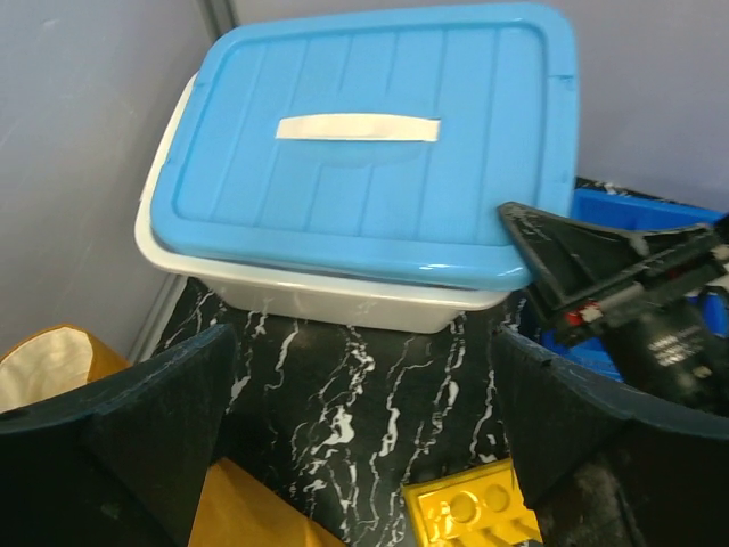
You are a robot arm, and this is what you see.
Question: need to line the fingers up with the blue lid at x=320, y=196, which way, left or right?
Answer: left

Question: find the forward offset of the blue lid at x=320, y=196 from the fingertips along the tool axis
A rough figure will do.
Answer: 0.19 m

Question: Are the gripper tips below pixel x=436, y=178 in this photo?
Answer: yes

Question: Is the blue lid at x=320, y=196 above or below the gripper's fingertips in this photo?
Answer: above

